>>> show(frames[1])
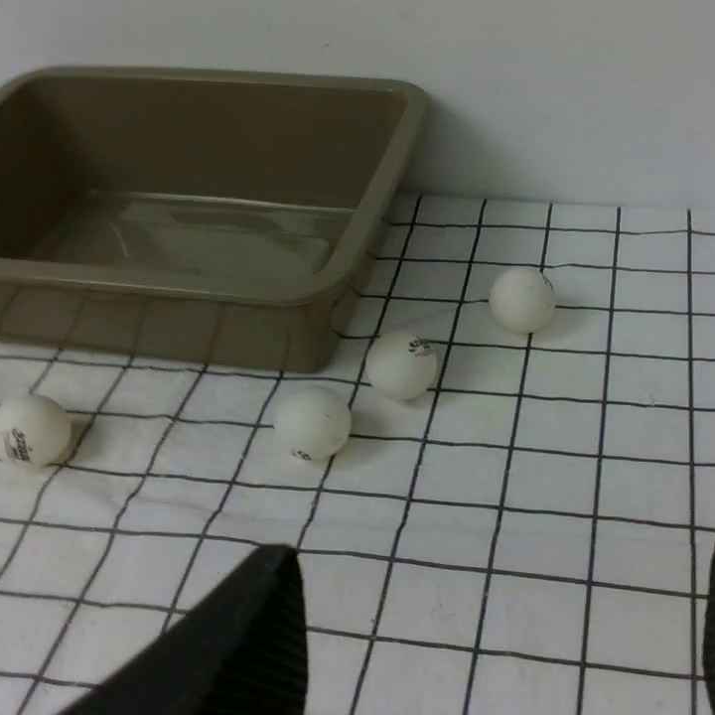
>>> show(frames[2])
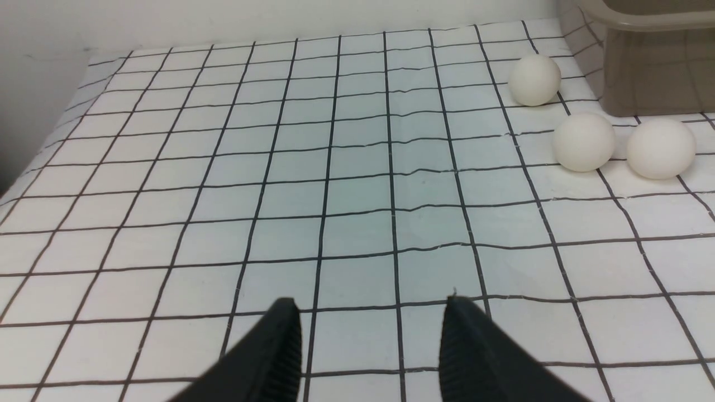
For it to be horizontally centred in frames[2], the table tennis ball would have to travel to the left.
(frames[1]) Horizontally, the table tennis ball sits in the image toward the right.
